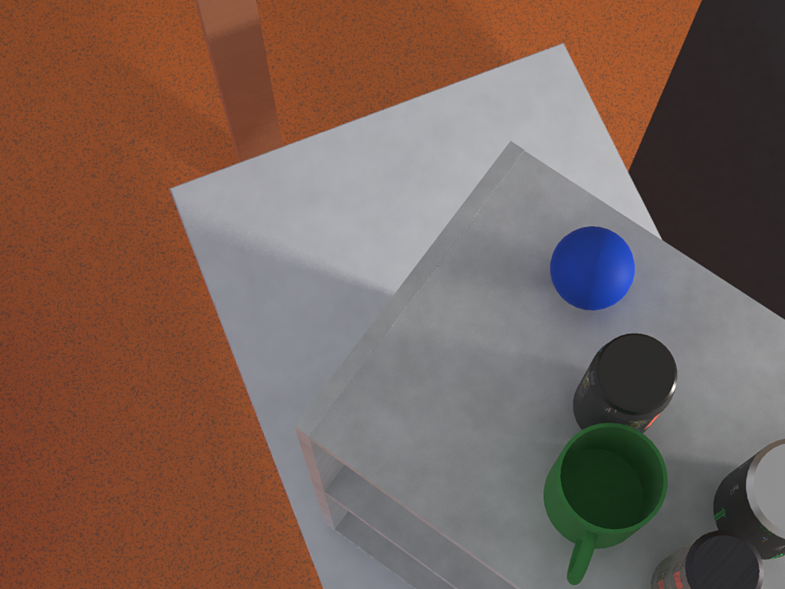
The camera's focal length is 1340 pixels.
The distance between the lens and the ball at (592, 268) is 1.0m.
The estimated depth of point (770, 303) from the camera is 2.0m.
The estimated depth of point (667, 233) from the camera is 2.3m.
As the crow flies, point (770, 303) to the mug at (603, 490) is 1.1m.
